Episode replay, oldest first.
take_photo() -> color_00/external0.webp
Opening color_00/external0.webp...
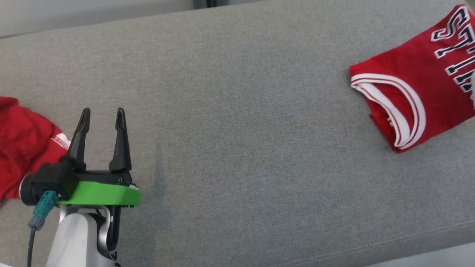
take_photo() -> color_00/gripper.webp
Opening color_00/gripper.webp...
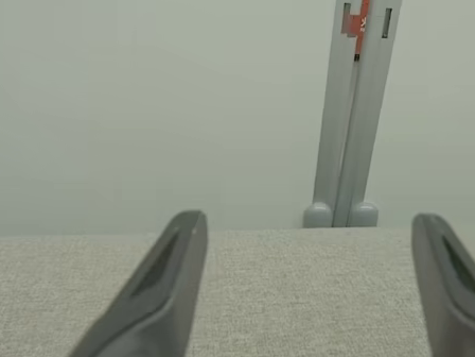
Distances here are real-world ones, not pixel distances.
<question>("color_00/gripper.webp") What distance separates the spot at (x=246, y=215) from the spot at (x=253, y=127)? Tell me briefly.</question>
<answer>Just about 127 mm.</answer>
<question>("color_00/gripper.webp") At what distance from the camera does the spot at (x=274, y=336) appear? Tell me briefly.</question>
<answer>It's about 274 mm away.</answer>
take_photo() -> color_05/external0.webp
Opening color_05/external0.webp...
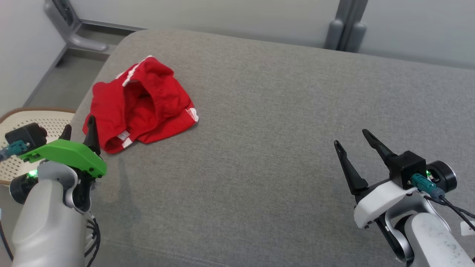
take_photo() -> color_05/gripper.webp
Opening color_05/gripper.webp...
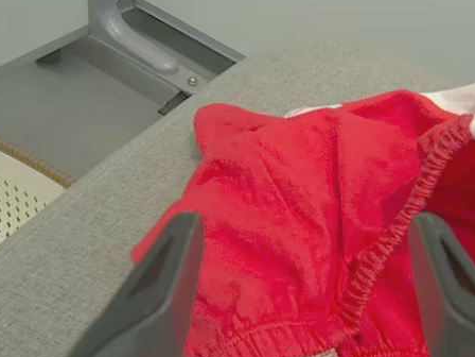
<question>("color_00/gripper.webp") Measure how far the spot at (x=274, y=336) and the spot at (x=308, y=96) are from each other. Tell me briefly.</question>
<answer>~422 mm</answer>
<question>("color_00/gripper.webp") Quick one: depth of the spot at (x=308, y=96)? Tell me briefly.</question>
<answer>647 mm.</answer>
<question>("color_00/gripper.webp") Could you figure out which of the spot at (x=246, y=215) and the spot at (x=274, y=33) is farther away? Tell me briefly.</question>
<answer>The spot at (x=246, y=215) is farther.</answer>
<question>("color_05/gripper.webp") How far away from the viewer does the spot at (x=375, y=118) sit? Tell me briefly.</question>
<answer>It's about 245 mm away.</answer>
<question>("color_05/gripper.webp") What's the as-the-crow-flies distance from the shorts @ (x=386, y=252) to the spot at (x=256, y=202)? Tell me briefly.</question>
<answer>I get 62 mm.</answer>
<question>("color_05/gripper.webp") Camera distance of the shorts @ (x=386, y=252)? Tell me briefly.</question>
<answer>Around 191 mm.</answer>
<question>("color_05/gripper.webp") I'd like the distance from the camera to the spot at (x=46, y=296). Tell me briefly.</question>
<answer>It's 236 mm away.</answer>
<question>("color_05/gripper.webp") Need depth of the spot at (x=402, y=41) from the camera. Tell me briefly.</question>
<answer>The spot at (x=402, y=41) sits about 723 mm away.</answer>
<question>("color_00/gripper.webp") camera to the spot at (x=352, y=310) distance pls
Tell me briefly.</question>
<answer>I'd estimate 296 mm.</answer>
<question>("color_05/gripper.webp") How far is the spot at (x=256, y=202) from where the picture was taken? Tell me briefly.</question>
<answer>About 226 mm.</answer>
